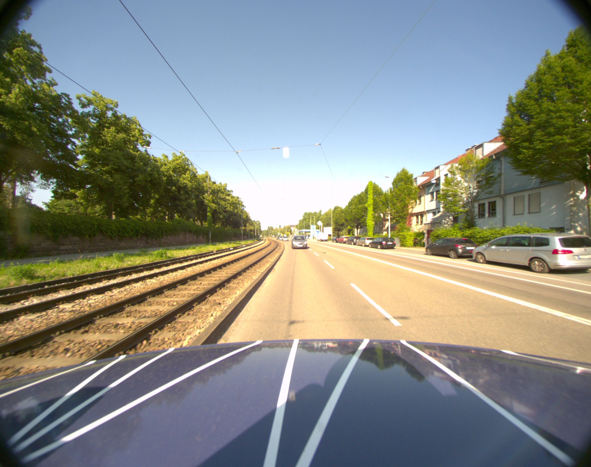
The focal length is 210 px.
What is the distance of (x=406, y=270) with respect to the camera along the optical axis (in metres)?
9.89

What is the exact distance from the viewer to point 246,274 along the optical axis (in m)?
8.89

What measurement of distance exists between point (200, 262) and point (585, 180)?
22094mm

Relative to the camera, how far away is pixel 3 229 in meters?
10.8

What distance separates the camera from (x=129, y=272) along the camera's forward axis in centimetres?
932

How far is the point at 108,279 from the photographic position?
7.50 meters

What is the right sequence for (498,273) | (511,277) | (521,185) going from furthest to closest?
(521,185), (498,273), (511,277)

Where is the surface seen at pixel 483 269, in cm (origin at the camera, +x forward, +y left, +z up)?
(1153, -1037, -187)

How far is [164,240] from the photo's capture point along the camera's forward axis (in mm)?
24847

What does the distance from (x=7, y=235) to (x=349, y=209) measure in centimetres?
4603

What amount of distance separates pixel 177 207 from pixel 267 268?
30365mm

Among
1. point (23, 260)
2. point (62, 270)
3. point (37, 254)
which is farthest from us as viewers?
point (37, 254)

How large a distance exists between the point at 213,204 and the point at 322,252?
31892 mm

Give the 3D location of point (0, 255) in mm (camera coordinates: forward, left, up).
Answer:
(10862, 15480, -1037)

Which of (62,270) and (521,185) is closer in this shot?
(62,270)

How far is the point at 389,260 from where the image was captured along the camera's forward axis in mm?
14262

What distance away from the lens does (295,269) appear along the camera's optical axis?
10511 millimetres

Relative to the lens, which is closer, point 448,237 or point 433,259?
point 433,259

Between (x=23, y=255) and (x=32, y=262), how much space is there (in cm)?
99

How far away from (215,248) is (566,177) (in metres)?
27.1

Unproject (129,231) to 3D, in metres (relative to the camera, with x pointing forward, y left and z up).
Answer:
(19.03, 15.37, 0.41)

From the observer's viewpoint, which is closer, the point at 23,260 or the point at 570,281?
the point at 570,281

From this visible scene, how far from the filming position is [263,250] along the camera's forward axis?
913 inches
